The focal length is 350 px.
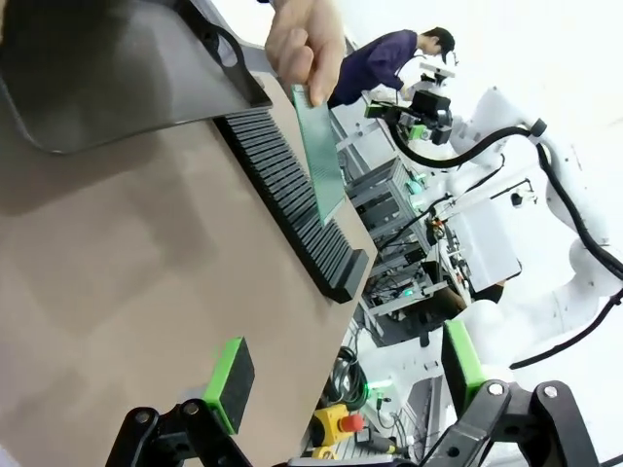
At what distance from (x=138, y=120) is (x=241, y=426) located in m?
0.371

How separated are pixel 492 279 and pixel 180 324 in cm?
254.7

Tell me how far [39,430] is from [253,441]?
256 millimetres

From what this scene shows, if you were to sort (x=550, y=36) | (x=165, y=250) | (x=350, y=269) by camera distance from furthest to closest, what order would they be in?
(x=550, y=36) → (x=350, y=269) → (x=165, y=250)

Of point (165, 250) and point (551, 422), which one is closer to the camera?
point (551, 422)

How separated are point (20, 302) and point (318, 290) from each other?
0.500 meters

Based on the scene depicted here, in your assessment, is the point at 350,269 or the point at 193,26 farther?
the point at 350,269

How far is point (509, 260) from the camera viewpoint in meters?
2.371

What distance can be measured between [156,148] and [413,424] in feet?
3.643

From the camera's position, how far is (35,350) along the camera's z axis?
0.223 meters

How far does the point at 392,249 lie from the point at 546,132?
2283 millimetres

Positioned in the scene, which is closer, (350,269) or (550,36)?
(350,269)

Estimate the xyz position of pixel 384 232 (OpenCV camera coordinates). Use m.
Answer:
(0.541, -0.049, 2.559)

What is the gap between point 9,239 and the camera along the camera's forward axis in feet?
0.775

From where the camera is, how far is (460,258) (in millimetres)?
2652

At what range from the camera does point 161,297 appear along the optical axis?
1.202ft

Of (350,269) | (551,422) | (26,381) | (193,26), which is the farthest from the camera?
(350,269)

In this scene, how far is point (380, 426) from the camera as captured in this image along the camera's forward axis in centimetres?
84.5

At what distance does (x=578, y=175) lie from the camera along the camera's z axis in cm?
57.1

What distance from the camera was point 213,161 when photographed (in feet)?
1.800

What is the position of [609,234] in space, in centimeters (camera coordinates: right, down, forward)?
(63.1, -0.8, 55.5)

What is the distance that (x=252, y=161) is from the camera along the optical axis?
0.606 meters

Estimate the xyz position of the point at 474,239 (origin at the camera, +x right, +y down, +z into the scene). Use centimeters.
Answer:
(126.3, 0.8, 253.8)
